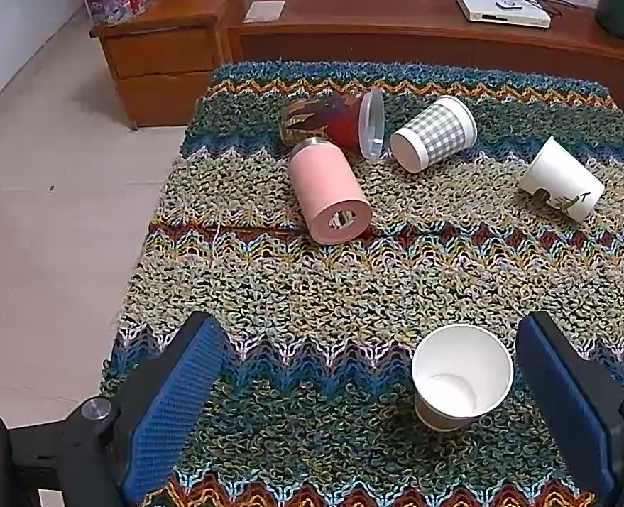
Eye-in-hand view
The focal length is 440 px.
quick q: point 616,1 under 0.89 meters from the cam? (Y/N)
=> N.
Report the depth value at point 56,329.
=> 1.153 meters.
distance camera point 113,378
=> 0.386 meters.
Point 296,115 to point 372,67, how far?
=> 0.219 meters.
Estimate the distance between the camera and point 568,52.
=> 1.251 meters.
From where this photo was taken, how far away is point 601,24?
=> 1.297 meters.
